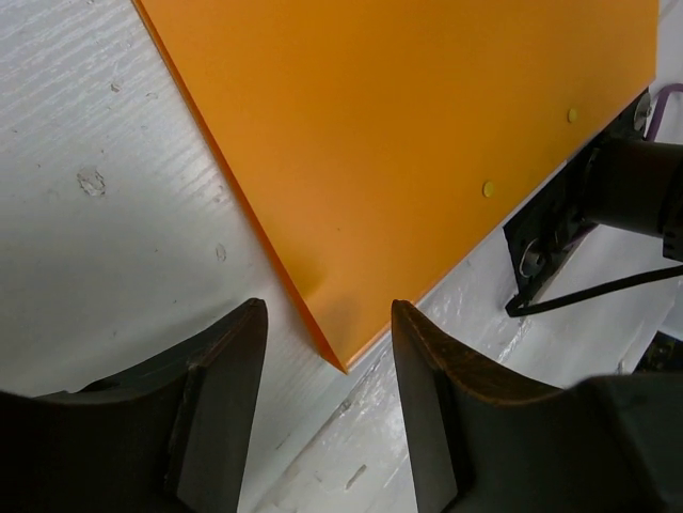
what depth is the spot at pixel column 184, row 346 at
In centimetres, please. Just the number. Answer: 9.8
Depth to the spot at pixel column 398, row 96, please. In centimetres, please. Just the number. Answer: 16.5
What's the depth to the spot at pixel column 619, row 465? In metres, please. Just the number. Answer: 0.032
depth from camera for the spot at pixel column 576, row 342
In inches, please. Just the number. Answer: 18.1
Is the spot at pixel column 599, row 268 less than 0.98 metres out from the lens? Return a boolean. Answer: true
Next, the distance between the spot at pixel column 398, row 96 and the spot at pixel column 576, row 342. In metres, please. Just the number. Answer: 0.407
